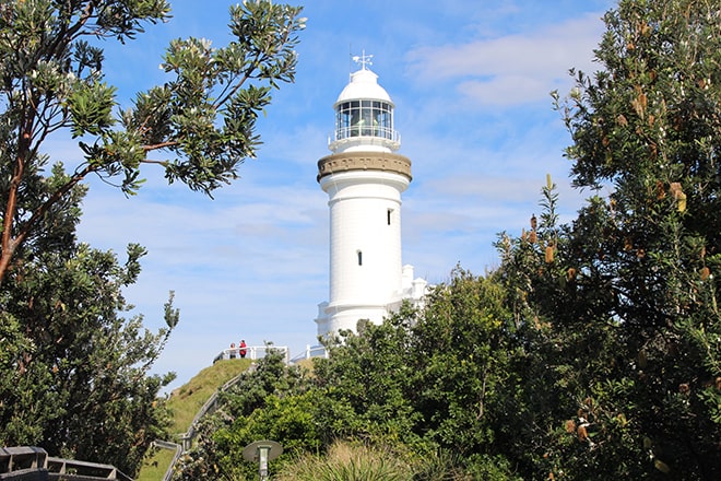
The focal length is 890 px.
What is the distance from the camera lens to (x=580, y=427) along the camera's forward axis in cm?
886

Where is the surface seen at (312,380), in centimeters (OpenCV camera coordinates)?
(-136, 402, 2542)

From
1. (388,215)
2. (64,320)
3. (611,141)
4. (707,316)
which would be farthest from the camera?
(388,215)

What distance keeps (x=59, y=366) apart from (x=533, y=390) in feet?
27.8

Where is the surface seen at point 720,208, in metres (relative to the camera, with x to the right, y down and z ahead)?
(3.52, -0.32, 8.68)

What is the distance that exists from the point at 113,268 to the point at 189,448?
564 inches

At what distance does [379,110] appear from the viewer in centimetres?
4503

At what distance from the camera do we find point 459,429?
59.1 ft

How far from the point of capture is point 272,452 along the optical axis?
49.1 ft

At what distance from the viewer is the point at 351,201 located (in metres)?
43.3

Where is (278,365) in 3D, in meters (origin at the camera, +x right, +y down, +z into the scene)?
(-2.35, 3.56, 25.25)

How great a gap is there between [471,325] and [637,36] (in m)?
10.2

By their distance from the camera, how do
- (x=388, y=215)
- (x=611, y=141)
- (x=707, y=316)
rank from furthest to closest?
(x=388, y=215), (x=611, y=141), (x=707, y=316)

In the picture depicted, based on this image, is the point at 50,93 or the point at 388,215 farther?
the point at 388,215

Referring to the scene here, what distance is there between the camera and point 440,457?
56.7 ft

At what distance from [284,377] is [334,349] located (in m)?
1.65

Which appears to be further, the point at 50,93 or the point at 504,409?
the point at 504,409

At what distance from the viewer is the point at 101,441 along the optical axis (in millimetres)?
17516

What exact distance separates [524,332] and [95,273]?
932 centimetres

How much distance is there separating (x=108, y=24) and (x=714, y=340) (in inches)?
257

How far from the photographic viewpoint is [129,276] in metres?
14.3

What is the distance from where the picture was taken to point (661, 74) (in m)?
9.77
